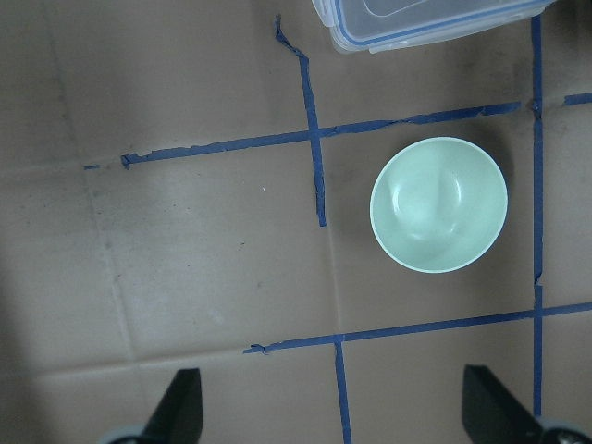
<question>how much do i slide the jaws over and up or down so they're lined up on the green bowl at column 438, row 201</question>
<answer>5.6 in to the right, 2.0 in up</answer>
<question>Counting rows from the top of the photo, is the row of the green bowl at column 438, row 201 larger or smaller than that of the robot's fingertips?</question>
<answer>smaller</answer>
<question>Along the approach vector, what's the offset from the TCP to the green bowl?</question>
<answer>12.4 in</answer>
